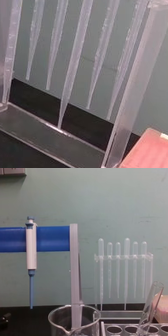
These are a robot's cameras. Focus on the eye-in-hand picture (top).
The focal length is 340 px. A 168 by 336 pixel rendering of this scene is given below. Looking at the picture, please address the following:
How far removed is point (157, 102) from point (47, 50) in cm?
29.5

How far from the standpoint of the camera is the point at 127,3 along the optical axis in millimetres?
687

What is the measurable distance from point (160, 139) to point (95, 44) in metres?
0.489

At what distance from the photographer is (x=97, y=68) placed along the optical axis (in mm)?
319

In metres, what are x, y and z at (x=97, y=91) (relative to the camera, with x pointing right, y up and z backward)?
(0.032, -0.018, -0.775)

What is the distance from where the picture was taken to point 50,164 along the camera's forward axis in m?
0.344

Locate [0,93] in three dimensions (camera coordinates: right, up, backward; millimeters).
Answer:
(-88, -11, -380)

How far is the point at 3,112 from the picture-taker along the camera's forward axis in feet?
1.322

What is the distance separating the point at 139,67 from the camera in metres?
0.255

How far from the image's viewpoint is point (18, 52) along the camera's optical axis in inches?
33.54

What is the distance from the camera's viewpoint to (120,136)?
0.295 metres

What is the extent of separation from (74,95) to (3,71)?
1.517 feet

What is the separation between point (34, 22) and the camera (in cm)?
33.3

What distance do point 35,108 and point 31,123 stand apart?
41 millimetres

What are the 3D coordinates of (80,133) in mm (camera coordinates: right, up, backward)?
(-4, -61, -412)

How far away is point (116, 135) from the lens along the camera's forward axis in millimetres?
286
